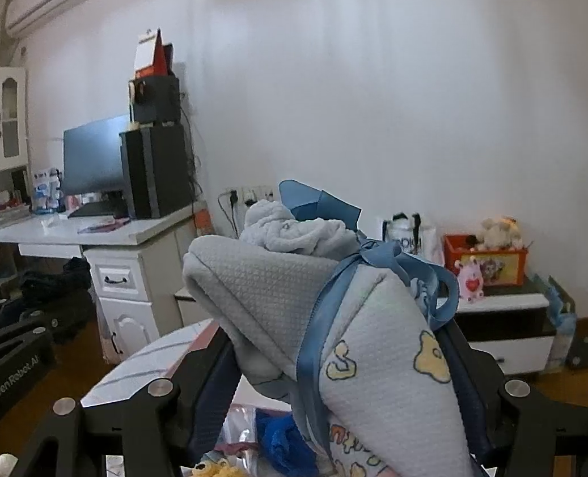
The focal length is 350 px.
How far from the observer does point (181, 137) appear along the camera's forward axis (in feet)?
5.22

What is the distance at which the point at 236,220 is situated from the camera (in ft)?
5.78

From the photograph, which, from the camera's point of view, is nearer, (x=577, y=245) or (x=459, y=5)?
(x=459, y=5)

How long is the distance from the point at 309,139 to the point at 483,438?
5.141 ft

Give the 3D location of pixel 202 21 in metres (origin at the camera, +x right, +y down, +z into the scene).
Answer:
(-0.501, -1.091, 1.497)

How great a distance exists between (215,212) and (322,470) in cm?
158.1

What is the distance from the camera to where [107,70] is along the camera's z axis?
1.72 m

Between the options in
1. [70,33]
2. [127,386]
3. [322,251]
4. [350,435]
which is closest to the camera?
[350,435]

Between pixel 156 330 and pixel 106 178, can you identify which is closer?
pixel 156 330

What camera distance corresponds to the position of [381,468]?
0.07 m

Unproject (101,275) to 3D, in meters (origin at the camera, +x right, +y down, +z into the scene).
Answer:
(-0.836, 0.157, 1.343)

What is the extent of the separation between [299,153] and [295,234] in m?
1.52

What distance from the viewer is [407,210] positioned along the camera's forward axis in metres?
1.53

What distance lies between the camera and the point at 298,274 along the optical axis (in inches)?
3.81

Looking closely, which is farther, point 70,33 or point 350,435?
point 70,33

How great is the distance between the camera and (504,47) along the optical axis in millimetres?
1174

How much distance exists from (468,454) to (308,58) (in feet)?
5.31

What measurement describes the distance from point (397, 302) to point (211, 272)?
0.165 ft

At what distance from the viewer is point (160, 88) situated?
4.639 ft

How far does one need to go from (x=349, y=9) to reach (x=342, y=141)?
0.63m

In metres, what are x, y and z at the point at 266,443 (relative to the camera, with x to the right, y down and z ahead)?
(-0.034, 0.211, 0.317)

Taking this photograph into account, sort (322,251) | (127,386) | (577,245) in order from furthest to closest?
(577,245) > (127,386) > (322,251)

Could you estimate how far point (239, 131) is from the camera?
5.320ft
